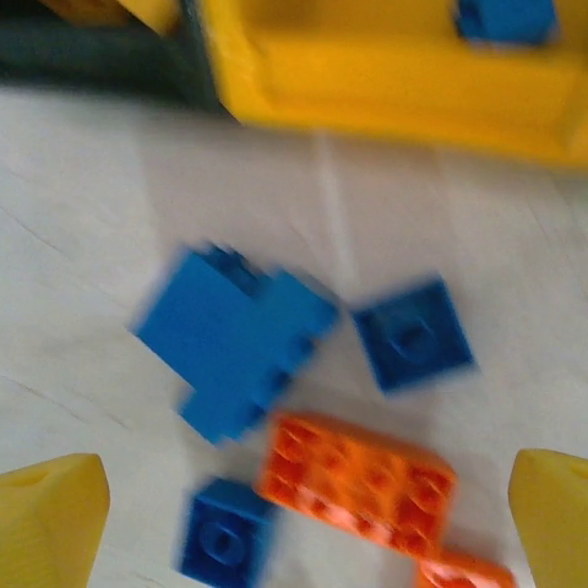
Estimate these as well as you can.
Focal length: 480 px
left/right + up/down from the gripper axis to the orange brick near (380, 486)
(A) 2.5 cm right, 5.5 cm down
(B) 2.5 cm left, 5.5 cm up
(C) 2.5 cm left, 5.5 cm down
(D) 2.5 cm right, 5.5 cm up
A
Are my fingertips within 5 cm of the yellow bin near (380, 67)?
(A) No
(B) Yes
A
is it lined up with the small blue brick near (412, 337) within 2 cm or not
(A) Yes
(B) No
B
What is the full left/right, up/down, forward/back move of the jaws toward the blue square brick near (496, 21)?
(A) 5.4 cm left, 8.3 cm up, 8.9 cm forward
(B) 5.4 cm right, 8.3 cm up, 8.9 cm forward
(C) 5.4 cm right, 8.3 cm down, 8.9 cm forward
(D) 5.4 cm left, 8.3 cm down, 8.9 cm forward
B
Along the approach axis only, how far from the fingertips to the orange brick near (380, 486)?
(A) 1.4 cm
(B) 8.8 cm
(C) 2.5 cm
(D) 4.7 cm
D
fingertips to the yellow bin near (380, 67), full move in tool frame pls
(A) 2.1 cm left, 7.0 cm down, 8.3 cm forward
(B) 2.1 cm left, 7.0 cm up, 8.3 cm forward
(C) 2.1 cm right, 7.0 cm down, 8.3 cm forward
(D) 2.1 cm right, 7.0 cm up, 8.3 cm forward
D
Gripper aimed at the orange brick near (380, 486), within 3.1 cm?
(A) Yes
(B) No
B
